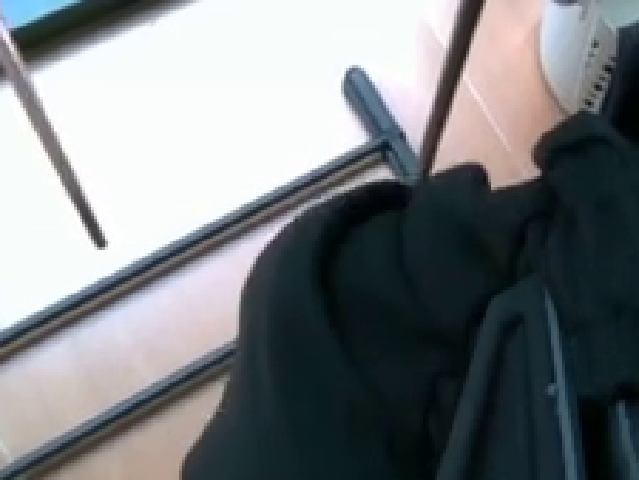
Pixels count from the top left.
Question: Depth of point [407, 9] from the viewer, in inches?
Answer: It's roughly 57.8 inches from the lens.

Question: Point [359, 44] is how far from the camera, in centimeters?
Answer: 145.0 centimeters or so.

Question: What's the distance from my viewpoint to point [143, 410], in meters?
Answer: Point [143, 410] sits about 1.305 meters away.

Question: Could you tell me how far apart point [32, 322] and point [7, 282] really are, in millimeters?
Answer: I get 70 millimeters.

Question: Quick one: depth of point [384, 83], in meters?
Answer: Estimated at 1.435 meters.

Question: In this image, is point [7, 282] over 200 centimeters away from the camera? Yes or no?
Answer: no

